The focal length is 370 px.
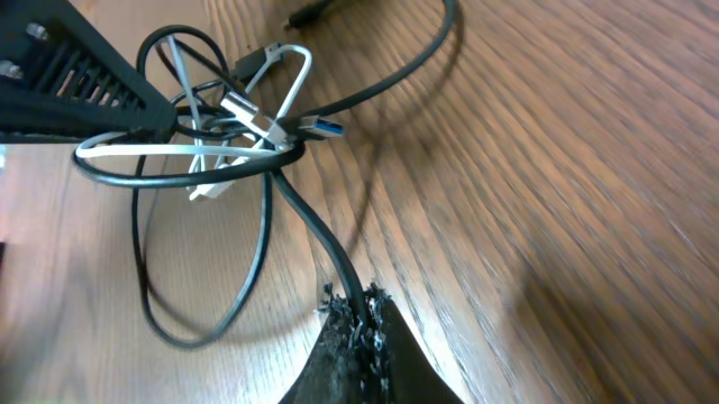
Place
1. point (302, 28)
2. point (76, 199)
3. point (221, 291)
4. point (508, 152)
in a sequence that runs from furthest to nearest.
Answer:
point (76, 199) > point (302, 28) > point (221, 291) > point (508, 152)

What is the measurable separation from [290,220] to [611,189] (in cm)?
14.3

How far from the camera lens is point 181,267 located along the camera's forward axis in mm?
236

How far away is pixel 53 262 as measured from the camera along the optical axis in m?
0.354

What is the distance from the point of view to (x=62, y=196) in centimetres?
39.3

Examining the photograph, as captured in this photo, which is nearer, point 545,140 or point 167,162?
point 545,140

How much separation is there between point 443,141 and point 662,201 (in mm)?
79

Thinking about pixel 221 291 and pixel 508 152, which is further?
pixel 221 291

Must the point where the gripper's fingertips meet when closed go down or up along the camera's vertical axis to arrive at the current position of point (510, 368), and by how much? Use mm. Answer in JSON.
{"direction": "down", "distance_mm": 21}

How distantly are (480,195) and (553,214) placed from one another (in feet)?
0.089

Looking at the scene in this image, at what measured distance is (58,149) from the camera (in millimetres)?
448

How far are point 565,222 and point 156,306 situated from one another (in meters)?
0.242

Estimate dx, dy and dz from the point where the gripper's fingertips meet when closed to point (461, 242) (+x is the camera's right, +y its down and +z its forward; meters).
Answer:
(0.041, -0.018, 0.048)

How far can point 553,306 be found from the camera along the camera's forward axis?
0.393 ft

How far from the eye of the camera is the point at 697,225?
107 mm

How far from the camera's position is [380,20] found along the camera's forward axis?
0.680 feet

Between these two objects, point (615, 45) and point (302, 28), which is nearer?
point (615, 45)

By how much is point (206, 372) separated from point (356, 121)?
157mm

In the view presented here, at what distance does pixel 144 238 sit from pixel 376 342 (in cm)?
25.8

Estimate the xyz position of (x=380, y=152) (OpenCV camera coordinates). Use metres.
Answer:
(0.012, -0.024, 0.178)

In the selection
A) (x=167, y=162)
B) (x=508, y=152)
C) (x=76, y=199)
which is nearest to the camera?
(x=508, y=152)

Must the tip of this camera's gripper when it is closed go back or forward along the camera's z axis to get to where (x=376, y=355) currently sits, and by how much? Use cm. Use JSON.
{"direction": "back", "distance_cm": 2.5}

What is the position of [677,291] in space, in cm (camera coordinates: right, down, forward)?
(9.3, 2.6, 10.5)

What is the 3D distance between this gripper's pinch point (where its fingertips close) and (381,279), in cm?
6.2

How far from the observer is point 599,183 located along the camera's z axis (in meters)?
0.124

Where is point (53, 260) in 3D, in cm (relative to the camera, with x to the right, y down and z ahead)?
(-29.7, 5.9, 35.4)

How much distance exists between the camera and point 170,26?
237 millimetres
